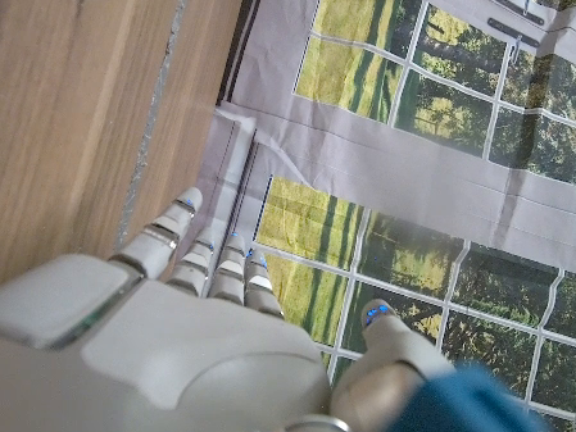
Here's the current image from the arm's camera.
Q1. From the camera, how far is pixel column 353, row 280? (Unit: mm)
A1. around 540 millimeters

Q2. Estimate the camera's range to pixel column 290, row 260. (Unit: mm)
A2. around 522 millimeters

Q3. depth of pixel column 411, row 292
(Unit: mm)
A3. around 560 millimeters

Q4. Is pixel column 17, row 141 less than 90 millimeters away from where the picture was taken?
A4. no

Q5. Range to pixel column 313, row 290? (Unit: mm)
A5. around 523 millimeters

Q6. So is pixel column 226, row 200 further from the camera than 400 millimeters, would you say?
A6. yes

